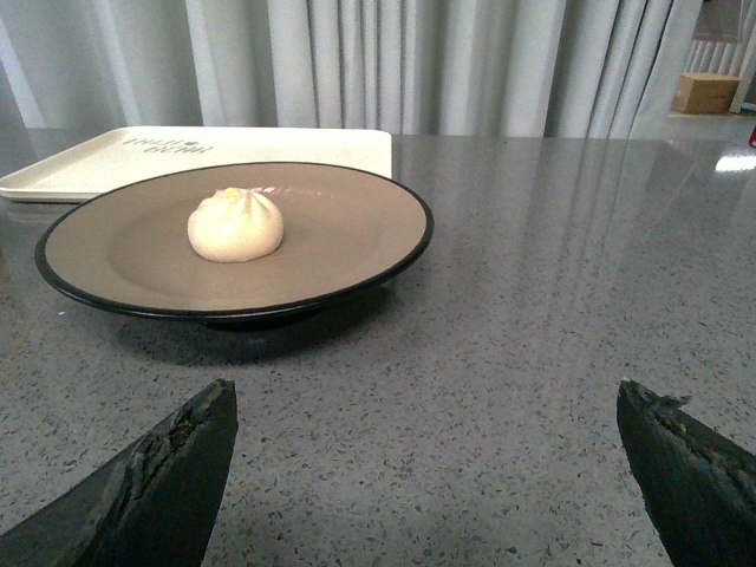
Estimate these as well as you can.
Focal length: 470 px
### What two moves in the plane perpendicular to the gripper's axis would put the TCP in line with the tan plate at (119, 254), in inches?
left: 6.3 in; down: 2.0 in

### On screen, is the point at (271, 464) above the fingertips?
no

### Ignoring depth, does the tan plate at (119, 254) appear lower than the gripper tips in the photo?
no

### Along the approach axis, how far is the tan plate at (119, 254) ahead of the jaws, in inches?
6.7 in

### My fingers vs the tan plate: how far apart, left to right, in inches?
left: 6.3 in

